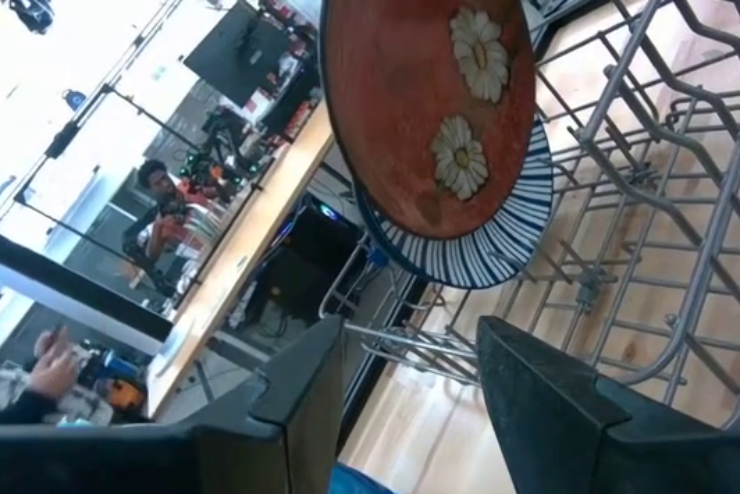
Measure the sideways offset of the striped plate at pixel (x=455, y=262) from the jaws. Answer: The off-center distance of the striped plate from the gripper centerline is 2.1 inches right.
Tell me how much farther the gripper must advance to line up with the rack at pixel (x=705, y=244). Answer: The axial distance from the jaws to the rack is 2.9 inches.
The striped plate is how far from the camera? Answer: In this image, the depth of the striped plate is roughly 13.6 inches.
need to line the fingers up with the rack, which way, left or right? Answer: With the gripper as reference, the rack sits to the right.
